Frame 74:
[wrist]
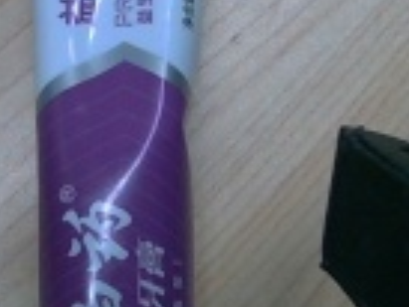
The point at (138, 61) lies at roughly 5 in from the camera.
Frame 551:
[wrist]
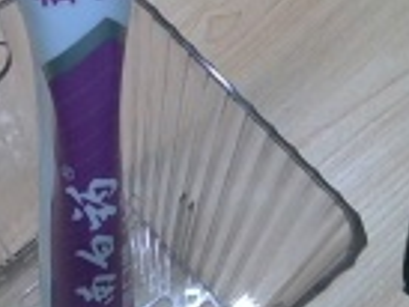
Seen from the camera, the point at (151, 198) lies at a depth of 9 in.
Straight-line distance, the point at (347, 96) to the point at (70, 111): 7 in.
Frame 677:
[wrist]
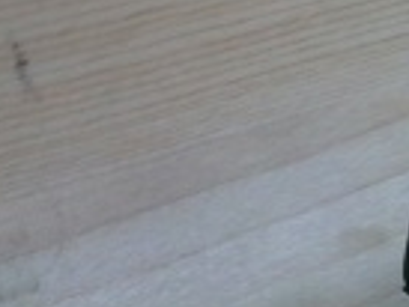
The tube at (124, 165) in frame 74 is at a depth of 5 in.
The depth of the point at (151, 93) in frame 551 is 7 in.
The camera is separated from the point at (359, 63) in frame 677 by 6 in.
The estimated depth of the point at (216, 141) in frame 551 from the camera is 6 in.
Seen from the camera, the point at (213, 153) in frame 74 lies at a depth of 6 in.
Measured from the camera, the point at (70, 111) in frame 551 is 5 in away.
